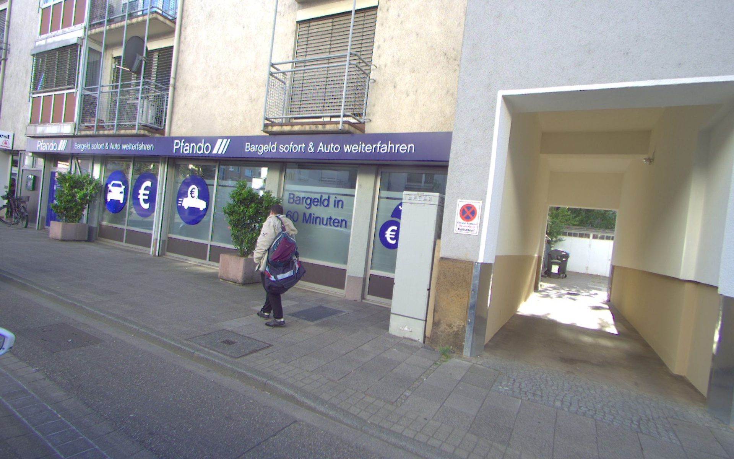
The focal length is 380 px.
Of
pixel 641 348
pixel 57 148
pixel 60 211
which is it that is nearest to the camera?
pixel 641 348

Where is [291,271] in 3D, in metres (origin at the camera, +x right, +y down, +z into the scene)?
(-0.99, 0.38, 4.79)

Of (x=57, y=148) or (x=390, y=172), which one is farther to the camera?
(x=57, y=148)

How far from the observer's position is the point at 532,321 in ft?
24.2

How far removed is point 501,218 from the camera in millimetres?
4907

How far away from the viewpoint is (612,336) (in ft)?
22.6

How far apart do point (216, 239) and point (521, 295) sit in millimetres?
7249

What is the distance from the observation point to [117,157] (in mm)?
11428

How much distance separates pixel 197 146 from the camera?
27.7 feet

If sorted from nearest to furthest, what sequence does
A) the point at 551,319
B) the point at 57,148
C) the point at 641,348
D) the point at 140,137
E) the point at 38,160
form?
the point at 641,348 < the point at 551,319 < the point at 140,137 < the point at 57,148 < the point at 38,160

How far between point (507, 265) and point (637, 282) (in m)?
4.38

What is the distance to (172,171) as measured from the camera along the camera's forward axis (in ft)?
31.8

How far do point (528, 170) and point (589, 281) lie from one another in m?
15.5

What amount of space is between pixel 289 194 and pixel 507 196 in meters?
4.40

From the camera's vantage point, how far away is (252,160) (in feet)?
26.1

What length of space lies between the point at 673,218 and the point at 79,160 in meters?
15.2

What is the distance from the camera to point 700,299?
15.9 ft

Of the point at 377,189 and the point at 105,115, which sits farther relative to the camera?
the point at 105,115

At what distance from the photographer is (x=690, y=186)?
16.6ft

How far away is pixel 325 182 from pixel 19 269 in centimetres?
631

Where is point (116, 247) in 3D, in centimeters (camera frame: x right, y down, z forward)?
(-708, 20, 1058)

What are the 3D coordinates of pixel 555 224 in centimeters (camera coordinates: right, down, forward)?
(1337, -105, 2704)
